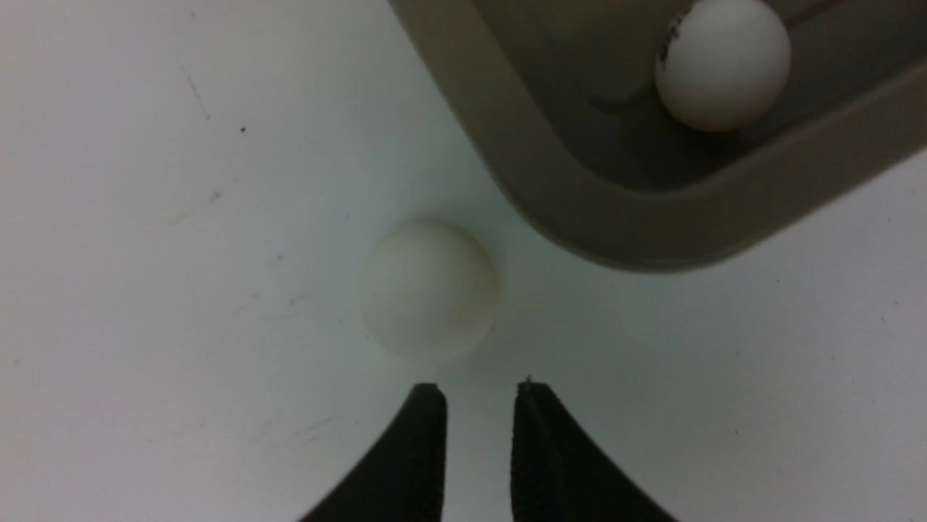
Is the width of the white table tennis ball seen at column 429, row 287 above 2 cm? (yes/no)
Yes
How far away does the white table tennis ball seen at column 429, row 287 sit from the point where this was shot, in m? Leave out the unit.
0.206
